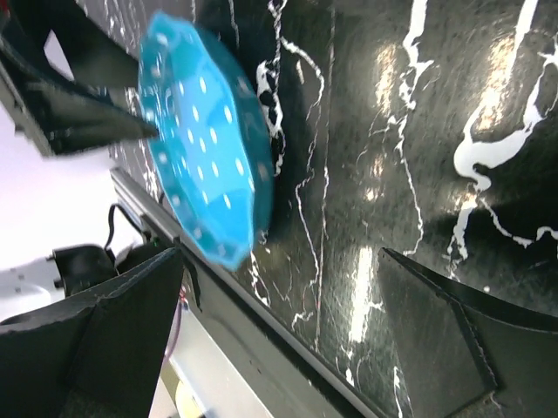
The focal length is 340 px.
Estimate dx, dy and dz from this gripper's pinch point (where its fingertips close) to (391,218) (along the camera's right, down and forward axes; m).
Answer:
(0.053, -0.017, 0.013)

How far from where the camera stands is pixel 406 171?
0.483 feet

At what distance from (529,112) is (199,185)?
265mm

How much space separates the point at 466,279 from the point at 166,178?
285 mm

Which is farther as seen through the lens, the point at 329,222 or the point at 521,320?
the point at 329,222

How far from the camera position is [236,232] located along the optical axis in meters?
0.28

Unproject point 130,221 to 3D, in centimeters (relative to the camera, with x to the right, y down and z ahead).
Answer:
(-30.2, 1.8, 67.6)

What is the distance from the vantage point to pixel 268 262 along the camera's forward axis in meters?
0.28

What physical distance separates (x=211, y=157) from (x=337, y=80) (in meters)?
0.15

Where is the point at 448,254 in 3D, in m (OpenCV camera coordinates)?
(0.070, 0.018, 0.144)

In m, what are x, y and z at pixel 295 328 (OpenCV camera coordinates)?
(0.010, 0.095, 0.279)

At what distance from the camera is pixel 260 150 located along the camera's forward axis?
20.7 centimetres

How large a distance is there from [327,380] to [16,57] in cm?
30.5

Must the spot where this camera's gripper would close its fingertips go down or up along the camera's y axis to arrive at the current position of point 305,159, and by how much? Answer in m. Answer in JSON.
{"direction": "up", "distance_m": 0.050}

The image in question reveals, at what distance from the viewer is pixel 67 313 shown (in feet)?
0.27

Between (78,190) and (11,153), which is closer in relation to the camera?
(11,153)

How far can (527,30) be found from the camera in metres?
0.10

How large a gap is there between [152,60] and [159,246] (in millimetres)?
287

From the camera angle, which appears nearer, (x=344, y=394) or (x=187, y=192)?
(x=344, y=394)

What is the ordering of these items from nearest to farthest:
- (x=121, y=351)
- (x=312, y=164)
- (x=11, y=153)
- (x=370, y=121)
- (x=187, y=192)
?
(x=121, y=351) < (x=370, y=121) < (x=312, y=164) < (x=187, y=192) < (x=11, y=153)

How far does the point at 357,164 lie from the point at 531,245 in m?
0.08

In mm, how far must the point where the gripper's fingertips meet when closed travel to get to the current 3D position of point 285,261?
108

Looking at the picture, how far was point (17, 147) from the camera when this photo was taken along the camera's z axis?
605 mm

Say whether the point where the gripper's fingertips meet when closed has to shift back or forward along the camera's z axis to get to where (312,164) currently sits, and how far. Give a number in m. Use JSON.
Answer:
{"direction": "forward", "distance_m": 0.046}

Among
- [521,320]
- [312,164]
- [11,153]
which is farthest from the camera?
[11,153]

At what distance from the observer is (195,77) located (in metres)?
0.26

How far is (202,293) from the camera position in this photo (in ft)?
1.49
